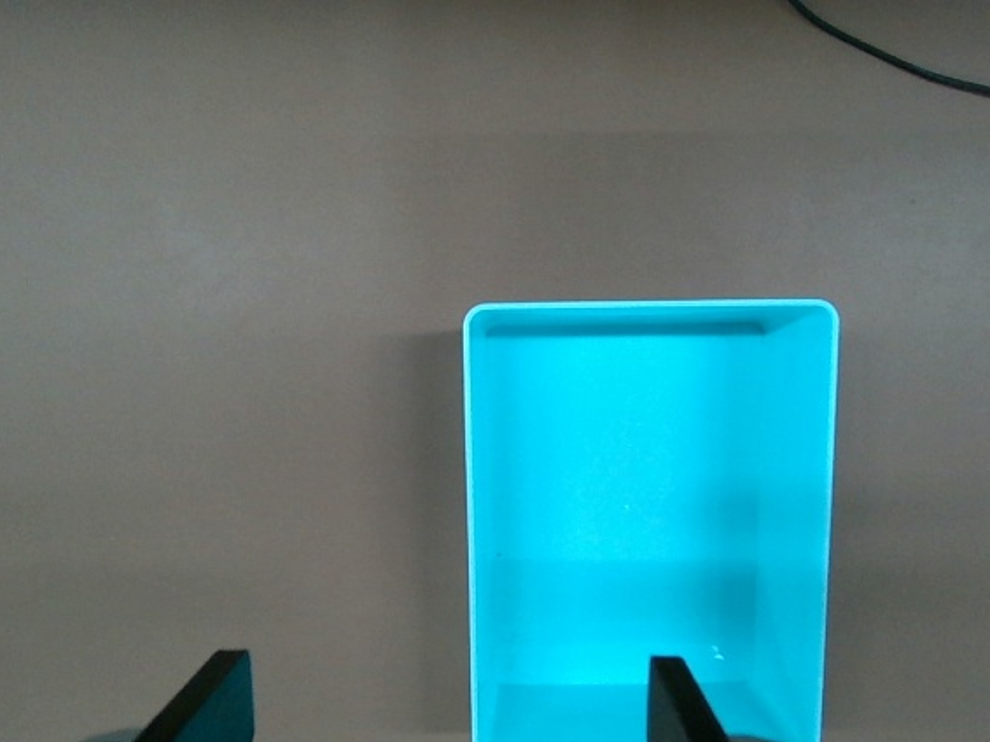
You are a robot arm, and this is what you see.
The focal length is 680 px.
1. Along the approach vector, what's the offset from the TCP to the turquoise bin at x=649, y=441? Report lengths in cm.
Approx. 37.8cm
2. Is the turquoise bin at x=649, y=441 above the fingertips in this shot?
Yes
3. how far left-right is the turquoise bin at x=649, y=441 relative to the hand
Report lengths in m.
Right: 0.133m
